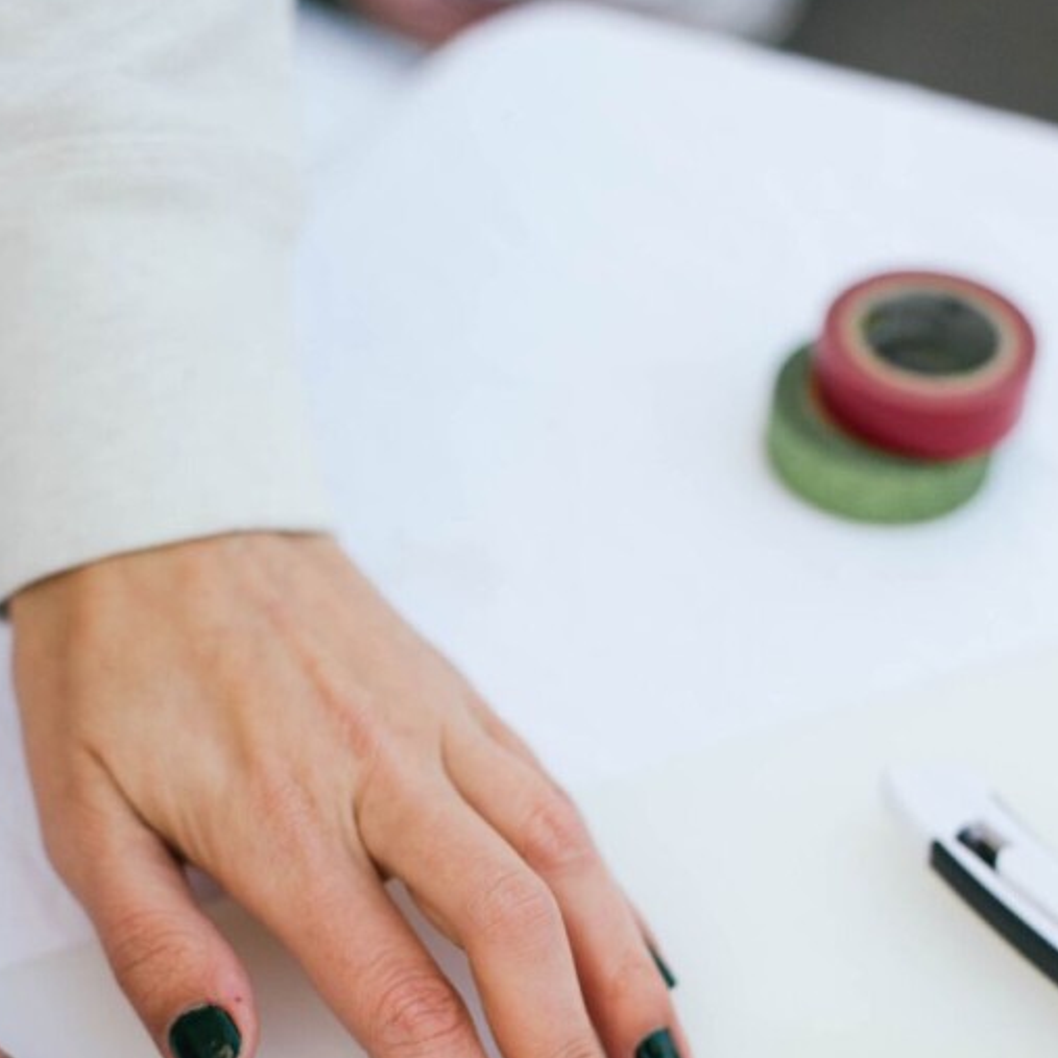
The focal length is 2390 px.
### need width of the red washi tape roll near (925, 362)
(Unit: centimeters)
Somewhere near 4.2 centimeters.

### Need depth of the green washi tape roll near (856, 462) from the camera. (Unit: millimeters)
Somewhere near 457 millimeters.

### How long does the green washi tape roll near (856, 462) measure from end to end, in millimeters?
around 41 millimeters

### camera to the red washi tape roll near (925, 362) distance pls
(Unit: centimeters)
About 46.6 centimeters from the camera.

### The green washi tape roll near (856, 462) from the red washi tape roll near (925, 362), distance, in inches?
Somewhere around 1.1 inches.

